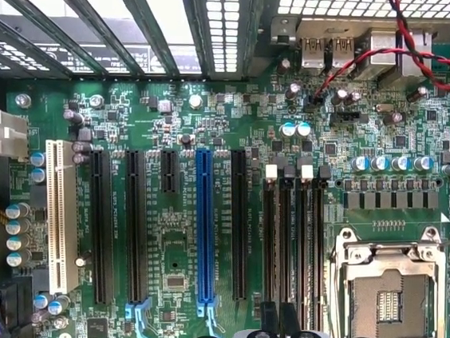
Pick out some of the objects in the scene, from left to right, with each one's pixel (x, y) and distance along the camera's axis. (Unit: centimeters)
cylindrical capacitor: [13, 211]; 17.7 cm
cylindrical capacitor: [14, 227]; 17.7 cm
cylindrical capacitor: [15, 243]; 17.7 cm
cylindrical capacitor: [16, 259]; 17.7 cm
cylindrical capacitor: [37, 159]; 17.8 cm
cylindrical capacitor: [59, 304]; 18.0 cm
white PCI slot: [61, 170]; 17.2 cm
cylindrical capacitor: [71, 116]; 17.6 cm
black memory slot: [101, 232]; 18.5 cm
black memory slot: [135, 177]; 18.5 cm
blue expansion slot: [205, 236]; 18.6 cm
black expansion slot: [239, 247]; 19.0 cm
cylindrical capacitor: [302, 129]; 18.7 cm
cylindrical capacitor: [360, 164]; 19.1 cm
cylindrical capacitor: [380, 163]; 19.1 cm
cylindrical capacitor: [392, 118]; 18.8 cm
cylindrical capacitor: [398, 164]; 19.2 cm
cylindrical capacitor: [420, 93]; 18.8 cm

